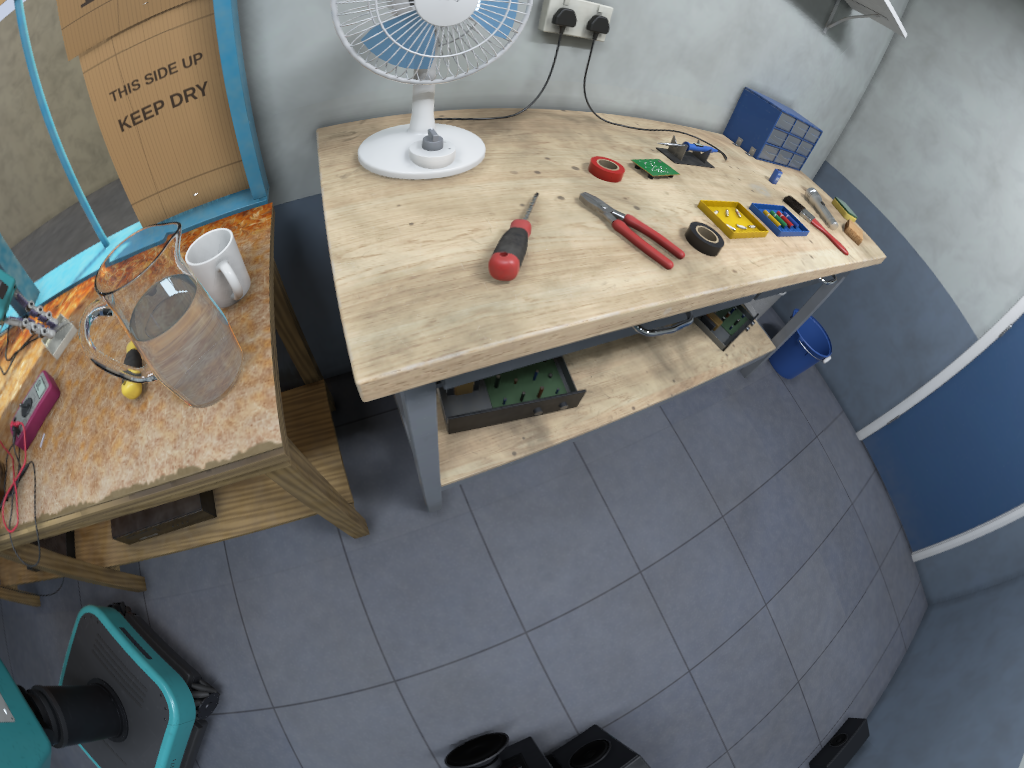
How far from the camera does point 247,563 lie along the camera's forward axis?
88.8 cm

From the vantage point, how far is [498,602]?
0.976 meters

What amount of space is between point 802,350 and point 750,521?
33.09 inches

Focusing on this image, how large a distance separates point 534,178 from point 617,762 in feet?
3.934

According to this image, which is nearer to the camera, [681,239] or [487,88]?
[681,239]

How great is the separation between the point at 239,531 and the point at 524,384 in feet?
2.865

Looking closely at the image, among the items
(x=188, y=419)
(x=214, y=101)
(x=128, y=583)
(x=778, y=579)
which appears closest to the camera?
(x=188, y=419)

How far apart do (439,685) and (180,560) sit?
2.957 ft

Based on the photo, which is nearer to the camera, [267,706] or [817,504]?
[267,706]

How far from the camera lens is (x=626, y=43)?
0.636 metres

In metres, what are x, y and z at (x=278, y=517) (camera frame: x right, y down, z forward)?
(-0.589, 0.337, 0.815)

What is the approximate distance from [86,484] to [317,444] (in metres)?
0.655

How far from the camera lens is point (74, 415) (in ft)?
1.049

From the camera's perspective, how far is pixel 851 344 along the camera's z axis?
147.5 centimetres

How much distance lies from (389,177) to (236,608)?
120.2cm

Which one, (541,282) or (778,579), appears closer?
(541,282)

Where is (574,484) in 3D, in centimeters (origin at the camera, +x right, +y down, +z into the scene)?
(20.0, 32.1, 119.9)

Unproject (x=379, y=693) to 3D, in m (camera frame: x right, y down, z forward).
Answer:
(-0.363, 0.847, 0.779)

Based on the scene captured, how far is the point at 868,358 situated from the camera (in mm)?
1393

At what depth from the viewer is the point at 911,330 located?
3.679 ft

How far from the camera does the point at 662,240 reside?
0.486 meters

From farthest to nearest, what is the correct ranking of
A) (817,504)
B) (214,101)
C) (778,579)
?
(817,504) → (778,579) → (214,101)

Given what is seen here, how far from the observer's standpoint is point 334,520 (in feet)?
2.565
